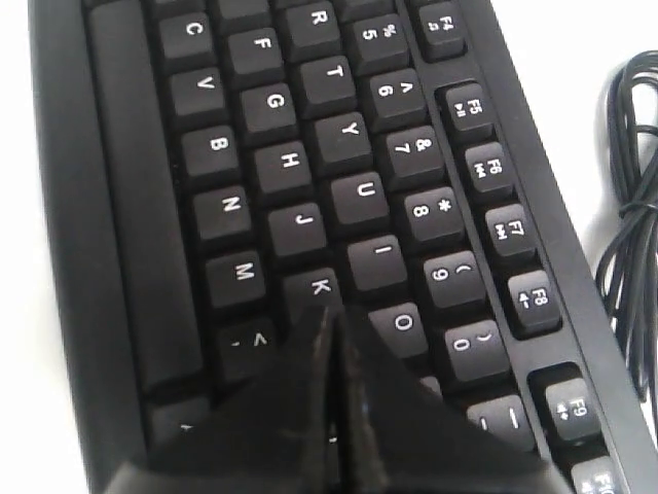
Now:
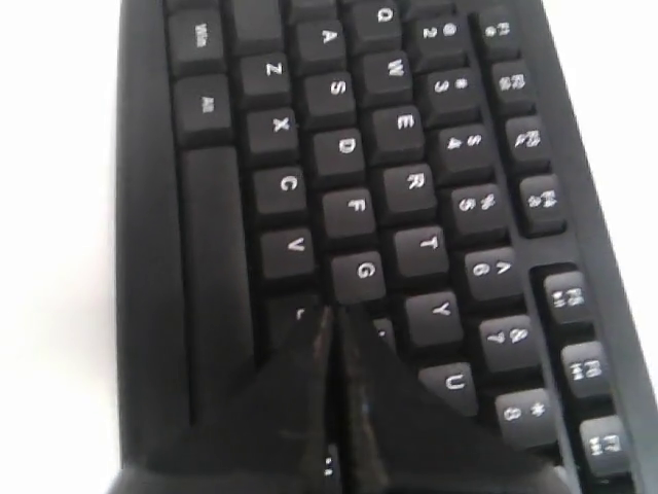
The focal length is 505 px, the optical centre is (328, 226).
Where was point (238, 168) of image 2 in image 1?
[142, 16]
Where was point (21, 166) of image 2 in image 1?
out of view
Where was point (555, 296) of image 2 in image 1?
[456, 109]
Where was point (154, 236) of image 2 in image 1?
[66, 89]
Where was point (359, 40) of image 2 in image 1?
out of view
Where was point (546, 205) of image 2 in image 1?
[445, 27]
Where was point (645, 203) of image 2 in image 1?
[553, 36]
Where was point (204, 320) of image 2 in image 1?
[120, 160]
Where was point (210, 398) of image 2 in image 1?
[132, 228]
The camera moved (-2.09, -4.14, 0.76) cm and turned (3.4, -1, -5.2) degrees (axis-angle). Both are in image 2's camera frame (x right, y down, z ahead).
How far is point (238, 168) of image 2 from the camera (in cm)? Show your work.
In image 1: (142, 16)
Lens distortion: small
Corrected for the turn = (142, 16) rotated by (-3.4, 1, 5.2) degrees = (174, 36)
Parallax in y = 36 - 168 = -132 px
Pixels from centre = 36 - 226 = -190 px
Depth = (focal length * move down - pixels from centre * move ahead) / parallax = (505 * (-4.14) - (-190) * 0.76) / (-132) = (-2090.7 - (-144.4)) / (-132) = -1946.3 / (-132) = 14.7 cm
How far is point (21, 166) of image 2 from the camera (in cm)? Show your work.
In image 1: out of view, so can't triangulate
Depth by eye: about 16.6 cm
